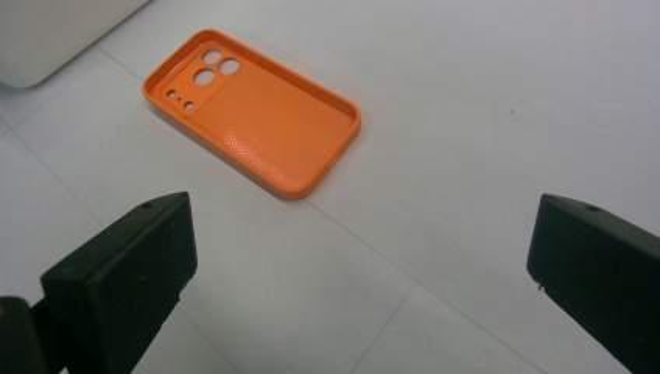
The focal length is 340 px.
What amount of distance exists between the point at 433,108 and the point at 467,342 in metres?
0.140

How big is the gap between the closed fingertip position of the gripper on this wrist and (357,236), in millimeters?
84

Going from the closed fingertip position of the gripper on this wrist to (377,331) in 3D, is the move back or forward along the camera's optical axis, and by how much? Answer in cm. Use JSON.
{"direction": "forward", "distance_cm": 5.9}

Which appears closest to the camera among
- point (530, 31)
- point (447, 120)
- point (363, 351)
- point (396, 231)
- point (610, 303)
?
point (610, 303)

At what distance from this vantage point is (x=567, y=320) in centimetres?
16.3

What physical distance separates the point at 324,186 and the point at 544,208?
5.33 inches

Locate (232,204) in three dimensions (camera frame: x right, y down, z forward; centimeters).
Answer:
(-6.0, 1.1, 21.1)

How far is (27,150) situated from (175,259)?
25.6 centimetres

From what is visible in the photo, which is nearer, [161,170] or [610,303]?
[610,303]

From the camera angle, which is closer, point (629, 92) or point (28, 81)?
point (629, 92)

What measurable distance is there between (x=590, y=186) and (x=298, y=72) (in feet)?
0.654

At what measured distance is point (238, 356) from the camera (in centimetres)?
17.4

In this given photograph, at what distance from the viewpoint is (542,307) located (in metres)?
0.166

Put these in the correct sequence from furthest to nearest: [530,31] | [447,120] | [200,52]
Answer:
[200,52] → [530,31] → [447,120]

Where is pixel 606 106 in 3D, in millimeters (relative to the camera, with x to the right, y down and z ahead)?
(172, -50, 209)

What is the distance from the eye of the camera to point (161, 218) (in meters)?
0.076

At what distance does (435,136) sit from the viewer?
0.214 meters

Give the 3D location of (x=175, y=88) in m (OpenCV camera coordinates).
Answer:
(-0.116, -0.074, 0.254)

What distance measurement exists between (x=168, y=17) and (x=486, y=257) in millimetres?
311

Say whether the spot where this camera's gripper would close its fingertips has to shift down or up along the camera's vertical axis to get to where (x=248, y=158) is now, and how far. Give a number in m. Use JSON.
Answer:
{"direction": "up", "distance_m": 0.025}

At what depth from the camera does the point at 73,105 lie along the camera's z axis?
0.863 ft

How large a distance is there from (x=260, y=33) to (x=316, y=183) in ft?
0.476

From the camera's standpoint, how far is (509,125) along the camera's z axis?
0.211 meters

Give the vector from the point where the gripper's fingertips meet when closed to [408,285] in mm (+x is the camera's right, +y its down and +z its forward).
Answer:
(33, 46, 66)

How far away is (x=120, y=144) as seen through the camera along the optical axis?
0.241 metres

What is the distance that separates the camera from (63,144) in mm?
248
